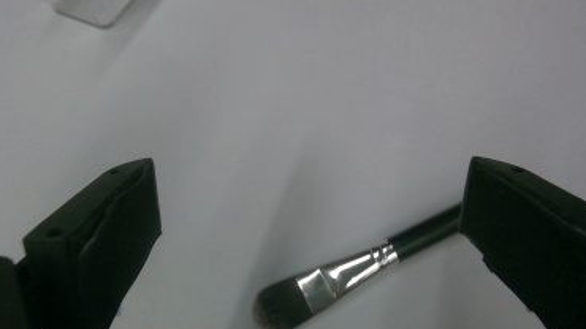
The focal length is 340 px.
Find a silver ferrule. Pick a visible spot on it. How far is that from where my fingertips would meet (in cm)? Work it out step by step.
Where the fingertips would meet: pixel (303, 173), depth ~ 11.4 cm
Silver ferrule: pixel (327, 282), depth ~ 15.8 cm
Ahead = object depth - fingertip depth = 15.8 - 11.4 = 4.4 cm
Right of the fingertips ~ 1.5 cm
Down from the fingertips ~ 5.3 cm
Straight-line distance = sqrt(ahead**2 + right**2 + down**2) = sqrt(4.4**2 + 1.5**2 + 5.3**2) = 7.0 cm
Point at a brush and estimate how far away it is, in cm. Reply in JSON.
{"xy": [298, 296], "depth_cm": 15.2}
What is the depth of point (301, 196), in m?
0.179
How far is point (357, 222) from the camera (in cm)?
17.1
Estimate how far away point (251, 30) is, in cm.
23.3
